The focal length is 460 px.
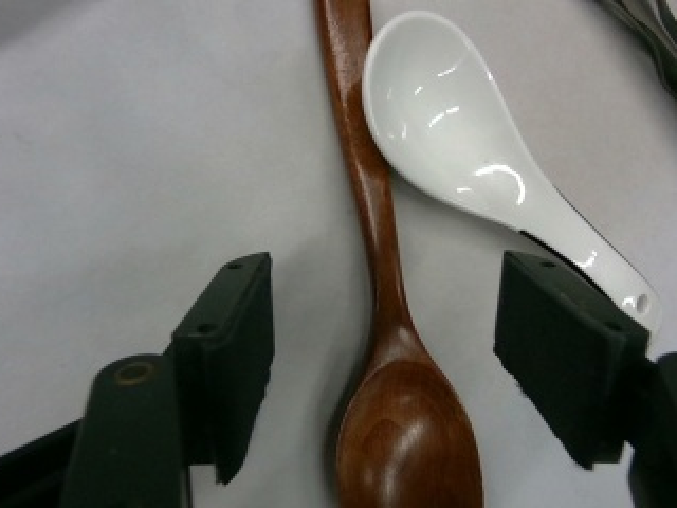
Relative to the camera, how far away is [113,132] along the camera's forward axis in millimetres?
117

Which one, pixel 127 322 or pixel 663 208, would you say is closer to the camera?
pixel 127 322

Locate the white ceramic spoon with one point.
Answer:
(462, 136)

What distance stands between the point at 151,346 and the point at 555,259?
0.12m

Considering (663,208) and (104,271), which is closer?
(104,271)

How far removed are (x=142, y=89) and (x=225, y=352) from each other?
85mm

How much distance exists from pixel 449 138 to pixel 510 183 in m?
0.02

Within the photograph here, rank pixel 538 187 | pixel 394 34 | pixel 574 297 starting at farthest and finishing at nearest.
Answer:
1. pixel 538 187
2. pixel 394 34
3. pixel 574 297

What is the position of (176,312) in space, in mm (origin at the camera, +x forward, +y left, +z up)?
(120, 42, -15)

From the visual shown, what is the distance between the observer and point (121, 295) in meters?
0.12

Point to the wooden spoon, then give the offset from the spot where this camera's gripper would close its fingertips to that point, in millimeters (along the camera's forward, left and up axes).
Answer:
[388,318], offset (9, -1, -10)

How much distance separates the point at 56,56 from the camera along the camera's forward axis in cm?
11.5

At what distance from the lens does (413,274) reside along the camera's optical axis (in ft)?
0.45

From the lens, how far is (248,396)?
7.6 centimetres

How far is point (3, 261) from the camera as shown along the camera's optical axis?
110 mm

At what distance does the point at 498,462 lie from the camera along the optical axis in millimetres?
142

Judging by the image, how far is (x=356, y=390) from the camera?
12.1 centimetres

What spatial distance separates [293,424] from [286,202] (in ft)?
0.20

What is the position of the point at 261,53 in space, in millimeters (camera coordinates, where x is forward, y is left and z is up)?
(128, 21, 56)
